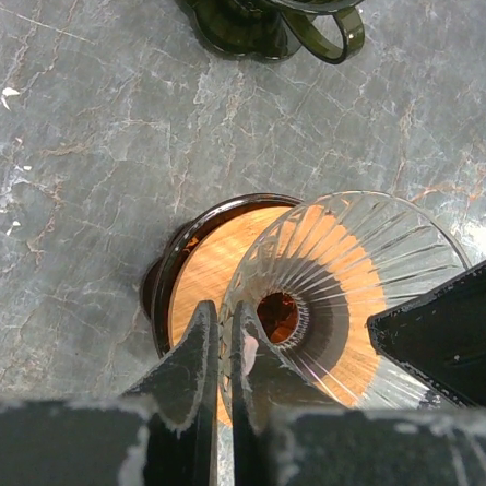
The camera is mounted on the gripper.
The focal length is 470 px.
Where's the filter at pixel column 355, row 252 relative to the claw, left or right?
Right
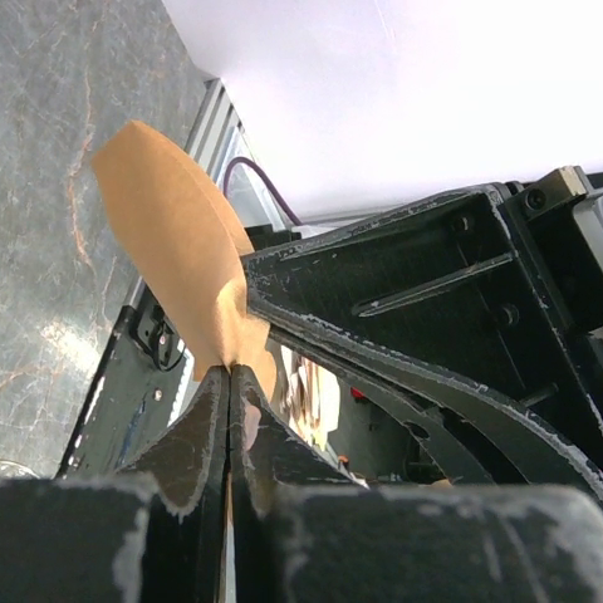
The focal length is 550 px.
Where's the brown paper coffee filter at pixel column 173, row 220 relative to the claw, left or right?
Left
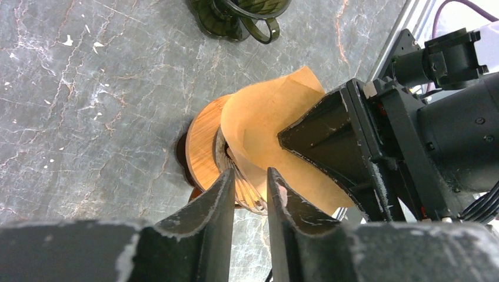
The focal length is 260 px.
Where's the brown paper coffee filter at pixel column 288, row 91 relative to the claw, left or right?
Right
